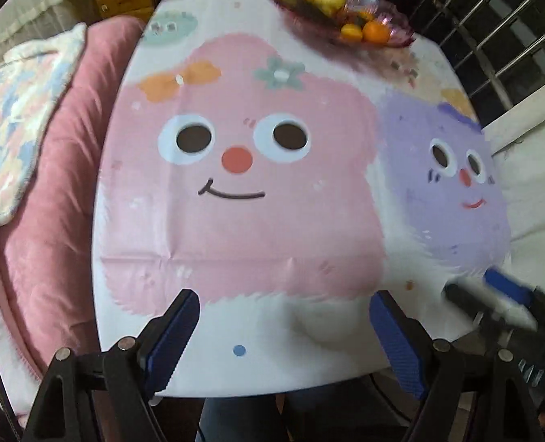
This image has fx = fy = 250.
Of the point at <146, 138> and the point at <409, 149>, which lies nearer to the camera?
The point at <146, 138>
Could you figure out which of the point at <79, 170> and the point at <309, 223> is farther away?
The point at <79, 170>
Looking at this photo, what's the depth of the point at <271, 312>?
0.242 metres
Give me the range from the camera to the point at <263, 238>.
0.257 metres
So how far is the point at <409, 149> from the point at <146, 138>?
0.353 metres
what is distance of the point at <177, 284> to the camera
0.234 metres
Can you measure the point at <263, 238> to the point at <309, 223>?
0.053 metres
